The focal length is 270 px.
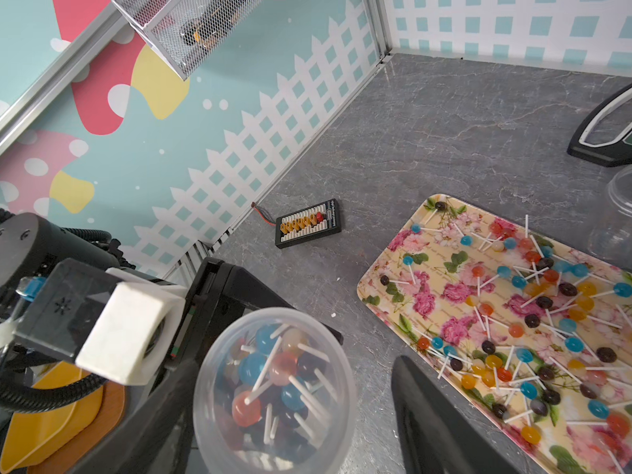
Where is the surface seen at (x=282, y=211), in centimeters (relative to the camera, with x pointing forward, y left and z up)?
(67.2, 8.9, 6.1)

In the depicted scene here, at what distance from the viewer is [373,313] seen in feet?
1.458

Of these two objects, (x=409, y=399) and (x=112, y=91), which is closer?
(x=409, y=399)

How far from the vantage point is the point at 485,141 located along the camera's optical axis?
52.0cm

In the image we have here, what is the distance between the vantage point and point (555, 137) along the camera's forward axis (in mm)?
471

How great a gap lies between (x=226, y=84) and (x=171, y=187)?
0.843ft

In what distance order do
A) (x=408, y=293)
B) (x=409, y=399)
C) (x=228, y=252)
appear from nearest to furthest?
1. (x=409, y=399)
2. (x=408, y=293)
3. (x=228, y=252)

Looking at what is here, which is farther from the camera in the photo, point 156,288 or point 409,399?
point 156,288

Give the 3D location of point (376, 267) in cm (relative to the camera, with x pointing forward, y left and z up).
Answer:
(47.4, -10.2, -4.8)

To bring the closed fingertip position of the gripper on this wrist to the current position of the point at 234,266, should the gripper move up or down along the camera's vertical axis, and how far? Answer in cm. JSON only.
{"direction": "up", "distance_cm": 2.9}

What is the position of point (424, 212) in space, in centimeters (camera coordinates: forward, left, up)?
(48.8, -18.9, 4.1)

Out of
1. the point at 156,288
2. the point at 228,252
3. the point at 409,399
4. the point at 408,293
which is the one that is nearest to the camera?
the point at 409,399

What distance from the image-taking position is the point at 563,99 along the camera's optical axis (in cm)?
50.0

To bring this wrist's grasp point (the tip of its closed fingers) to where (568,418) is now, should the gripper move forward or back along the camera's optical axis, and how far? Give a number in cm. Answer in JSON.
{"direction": "forward", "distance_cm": 21.0}

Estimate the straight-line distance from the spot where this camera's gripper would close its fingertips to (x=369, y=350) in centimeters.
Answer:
35.8

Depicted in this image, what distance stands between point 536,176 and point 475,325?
250 mm

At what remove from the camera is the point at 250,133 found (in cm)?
63.8

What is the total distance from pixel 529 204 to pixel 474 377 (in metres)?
0.256

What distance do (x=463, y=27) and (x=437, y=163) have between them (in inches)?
12.43

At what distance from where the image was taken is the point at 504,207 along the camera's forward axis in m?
0.446

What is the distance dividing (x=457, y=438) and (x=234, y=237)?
671 mm

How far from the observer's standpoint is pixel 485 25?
22.57 inches

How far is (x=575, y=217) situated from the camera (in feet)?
1.308

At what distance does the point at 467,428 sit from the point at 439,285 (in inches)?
15.04

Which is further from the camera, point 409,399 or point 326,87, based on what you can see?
point 326,87

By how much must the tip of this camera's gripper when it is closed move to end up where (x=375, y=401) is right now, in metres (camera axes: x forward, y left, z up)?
(0.295, -0.090, -0.169)

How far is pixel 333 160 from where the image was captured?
0.681 m
